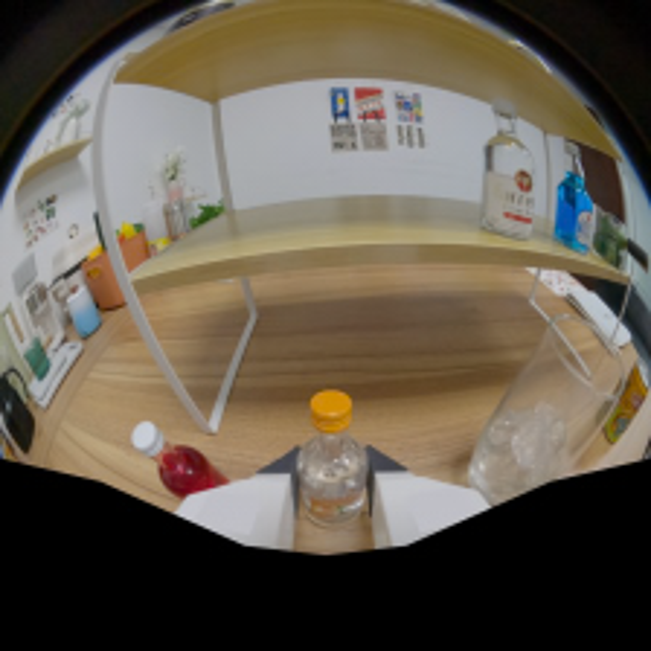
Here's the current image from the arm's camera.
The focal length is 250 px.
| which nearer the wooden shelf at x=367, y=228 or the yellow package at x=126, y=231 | the wooden shelf |
